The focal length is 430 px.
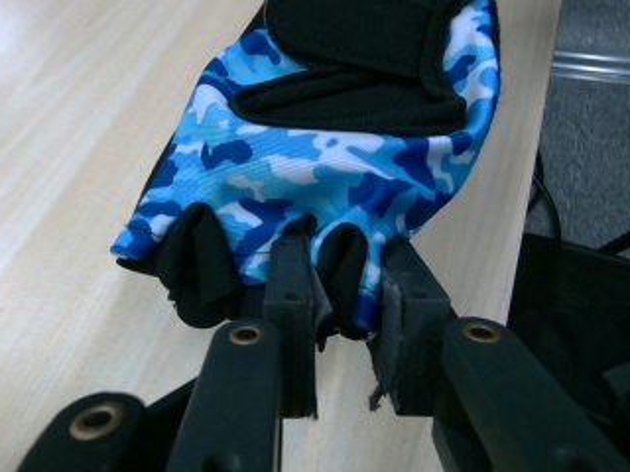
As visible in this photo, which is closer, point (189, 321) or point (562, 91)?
point (189, 321)

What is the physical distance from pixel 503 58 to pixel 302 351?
0.186m

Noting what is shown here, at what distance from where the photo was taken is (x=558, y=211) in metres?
0.913

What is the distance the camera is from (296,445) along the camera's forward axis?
131 millimetres

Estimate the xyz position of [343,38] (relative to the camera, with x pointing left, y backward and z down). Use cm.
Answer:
(-0.6, -9.8, -4.5)

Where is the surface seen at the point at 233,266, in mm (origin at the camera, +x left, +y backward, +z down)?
(18, -94, 7)

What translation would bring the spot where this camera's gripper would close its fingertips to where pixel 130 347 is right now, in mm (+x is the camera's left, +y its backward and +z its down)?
(73, -38, 33)

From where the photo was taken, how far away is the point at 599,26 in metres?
1.156

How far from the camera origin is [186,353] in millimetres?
149

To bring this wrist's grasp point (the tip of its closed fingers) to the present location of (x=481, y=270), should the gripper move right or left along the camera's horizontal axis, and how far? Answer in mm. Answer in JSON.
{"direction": "right", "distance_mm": 52}

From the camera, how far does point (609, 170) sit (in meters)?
0.946

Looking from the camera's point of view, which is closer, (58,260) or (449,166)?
(449,166)

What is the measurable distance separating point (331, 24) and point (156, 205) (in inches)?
2.28

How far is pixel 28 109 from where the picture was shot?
0.222 metres

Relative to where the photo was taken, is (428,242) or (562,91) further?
(562,91)

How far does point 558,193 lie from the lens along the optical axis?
3.060 ft

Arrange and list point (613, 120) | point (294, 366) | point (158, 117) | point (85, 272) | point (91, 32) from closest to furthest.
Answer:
point (294, 366) < point (85, 272) < point (158, 117) < point (91, 32) < point (613, 120)

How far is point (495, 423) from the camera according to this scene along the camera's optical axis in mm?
53

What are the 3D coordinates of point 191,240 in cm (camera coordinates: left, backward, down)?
(2.8, -9.6, 0.1)

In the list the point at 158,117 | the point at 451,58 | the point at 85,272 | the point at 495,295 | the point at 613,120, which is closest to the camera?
the point at 451,58

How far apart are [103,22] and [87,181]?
0.122m

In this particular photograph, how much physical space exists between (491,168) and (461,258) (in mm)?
43

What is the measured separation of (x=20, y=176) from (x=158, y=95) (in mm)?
76

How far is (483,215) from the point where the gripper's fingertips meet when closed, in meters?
0.076

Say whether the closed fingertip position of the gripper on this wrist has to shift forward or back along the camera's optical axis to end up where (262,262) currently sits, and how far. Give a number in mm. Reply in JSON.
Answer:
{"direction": "back", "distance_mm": 19}

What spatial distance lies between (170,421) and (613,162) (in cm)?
113.6

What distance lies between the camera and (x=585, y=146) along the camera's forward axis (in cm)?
98.3
